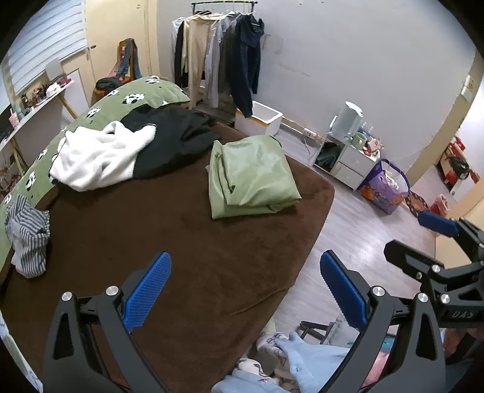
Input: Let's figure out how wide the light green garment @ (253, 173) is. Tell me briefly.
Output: 29.5 cm or so.
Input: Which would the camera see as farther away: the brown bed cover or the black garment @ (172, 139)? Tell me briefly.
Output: Looks like the black garment.
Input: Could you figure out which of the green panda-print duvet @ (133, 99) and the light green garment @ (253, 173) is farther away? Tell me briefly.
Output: The green panda-print duvet sits farther back.
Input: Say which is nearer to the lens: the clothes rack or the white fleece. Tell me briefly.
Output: It looks like the white fleece is nearer.
